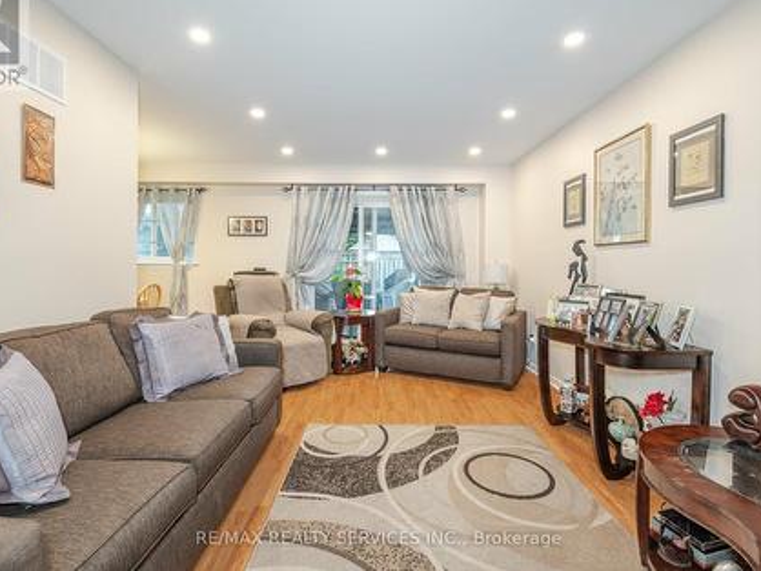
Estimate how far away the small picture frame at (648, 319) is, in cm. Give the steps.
Endpoints: (652, 301), (639, 345)
True size: about 26.2 cm
Size in the image = sqrt((652 - 639)^2 + (345 - 301)^2) = 46 px
Focal length: about 390 px
Depth = focal length * true size / size in the image = 390 * 26.2 / 46 = 222.1 cm
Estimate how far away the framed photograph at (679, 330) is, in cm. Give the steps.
Endpoints: (690, 306), (673, 347)
True size: about 24.0 cm
Size in the image = sqrt((690 - 673)^2 + (347 - 306)^2) = 44 px
Depth = focal length * true size / size in the image = 390 * 24.0 / 44 = 212.7 cm
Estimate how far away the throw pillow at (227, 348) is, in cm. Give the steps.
Endpoints: (221, 315), (233, 373)
True size: about 38.2 cm
Size in the image = sqrt((233 - 221)^2 + (373 - 315)^2) = 59 px
Depth = focal length * true size / size in the image = 390 * 38.2 / 59 = 252.5 cm
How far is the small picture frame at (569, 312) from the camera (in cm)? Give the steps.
Endpoints: (553, 309), (589, 309)
True size: about 26.9 cm
Size in the image = 589 - 553 = 36 px
Depth = focal length * true size / size in the image = 390 * 26.9 / 36 = 291.4 cm
